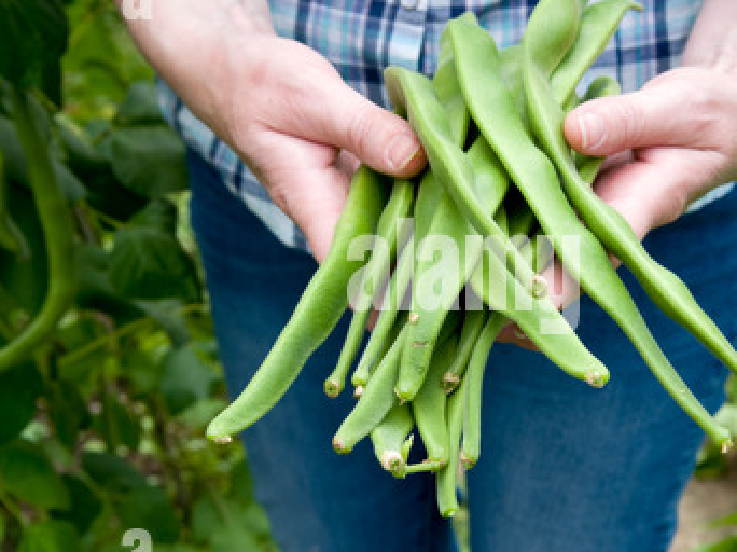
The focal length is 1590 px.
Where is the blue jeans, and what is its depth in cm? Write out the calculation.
Pixel: (539, 430)
Edges: (246, 451), (720, 404)
Span in pixels = sqrt((720 - 246)^2 + (451 - 404)^2) = 476 px
Physical span ≈ 33.6 cm
Distance from the camera = focal length * physical span / span in pixels = 1590 * 33.6 / 476 = 112.2 cm
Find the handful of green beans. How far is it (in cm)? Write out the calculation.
Pixel: (475, 251)
Edges: (350, 449), (613, 1)
Span in pixels = sqrt((613 - 350)^2 + (449 - 1)^2) = 519 px
Physical span ≈ 27.0 cm
Distance from the camera = focal length * physical span / span in pixels = 1590 * 27.0 / 519 = 82.7 cm
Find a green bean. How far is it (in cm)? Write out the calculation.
Pixel: (557, 205)
Edges: (449, 24), (720, 443)
Span in pixels = sqrt((720 - 449)^2 + (443 - 24)^2) = 499 px
Physical span ≈ 26.3 cm
Distance from the camera = focal length * physical span / span in pixels = 1590 * 26.3 / 499 = 83.8 cm
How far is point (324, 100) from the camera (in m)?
0.868
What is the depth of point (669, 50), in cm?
98.3
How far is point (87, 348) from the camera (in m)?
1.320
